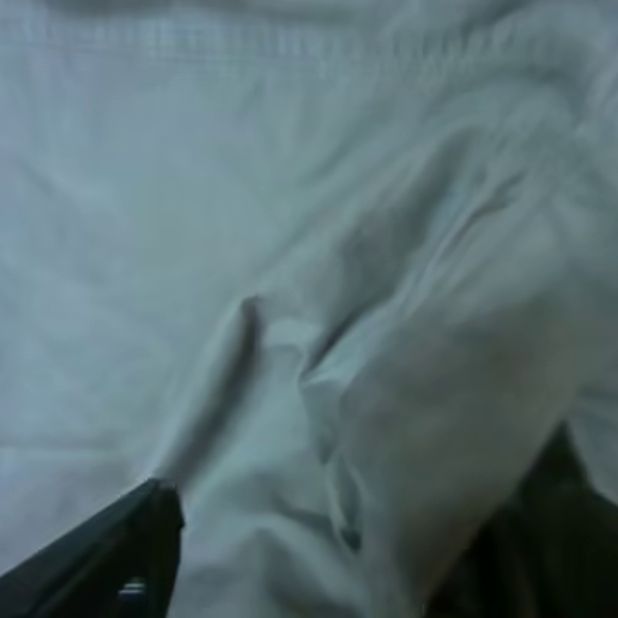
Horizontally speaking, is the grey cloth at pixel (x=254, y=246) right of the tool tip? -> no
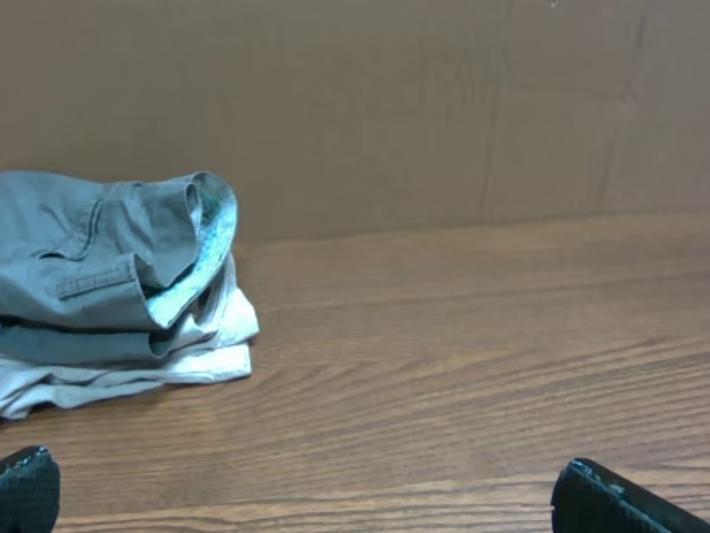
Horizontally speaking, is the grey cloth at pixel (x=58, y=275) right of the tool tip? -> no
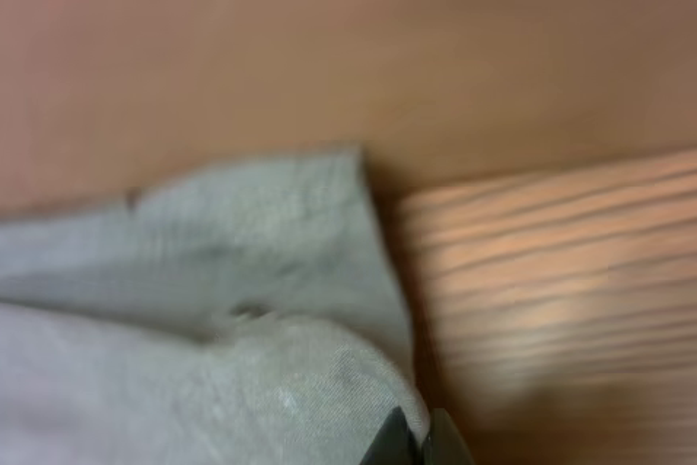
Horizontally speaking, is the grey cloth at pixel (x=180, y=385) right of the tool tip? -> no
